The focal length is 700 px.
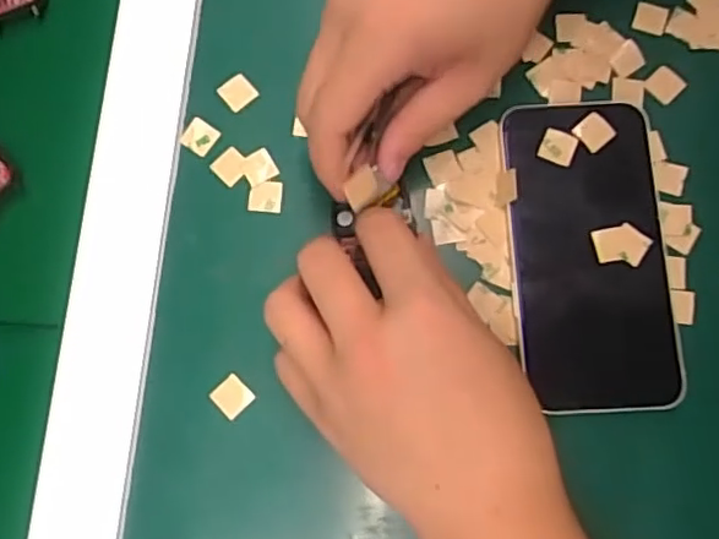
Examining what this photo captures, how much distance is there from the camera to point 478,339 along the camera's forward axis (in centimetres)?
26.0

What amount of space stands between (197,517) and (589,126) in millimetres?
351

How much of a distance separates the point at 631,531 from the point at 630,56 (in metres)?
0.227

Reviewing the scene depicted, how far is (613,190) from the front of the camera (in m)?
0.331

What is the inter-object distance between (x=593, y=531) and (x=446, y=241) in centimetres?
14.5

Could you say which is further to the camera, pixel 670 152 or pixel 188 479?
pixel 188 479

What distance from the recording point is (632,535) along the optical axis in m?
0.312

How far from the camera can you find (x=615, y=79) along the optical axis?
0.350 meters

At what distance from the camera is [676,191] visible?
0.338m

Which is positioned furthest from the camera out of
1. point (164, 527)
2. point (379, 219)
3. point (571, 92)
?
point (164, 527)

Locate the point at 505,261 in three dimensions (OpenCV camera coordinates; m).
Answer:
(0.069, -0.004, 0.331)

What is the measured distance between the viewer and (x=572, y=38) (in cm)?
35.5

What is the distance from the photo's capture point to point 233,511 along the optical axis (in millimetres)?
482

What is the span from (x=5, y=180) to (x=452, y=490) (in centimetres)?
25.6

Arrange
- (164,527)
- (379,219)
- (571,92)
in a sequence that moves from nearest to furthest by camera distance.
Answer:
(379,219)
(571,92)
(164,527)

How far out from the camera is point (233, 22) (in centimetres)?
35.7

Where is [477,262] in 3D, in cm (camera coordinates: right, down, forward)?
(5.6, -0.3, 33.2)

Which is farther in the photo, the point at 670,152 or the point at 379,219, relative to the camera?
the point at 670,152

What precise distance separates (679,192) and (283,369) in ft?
0.680

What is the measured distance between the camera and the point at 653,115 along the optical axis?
1.135ft

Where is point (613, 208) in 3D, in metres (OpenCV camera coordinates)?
(0.119, -0.028, 0.328)

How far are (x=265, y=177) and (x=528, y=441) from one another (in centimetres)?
17.4
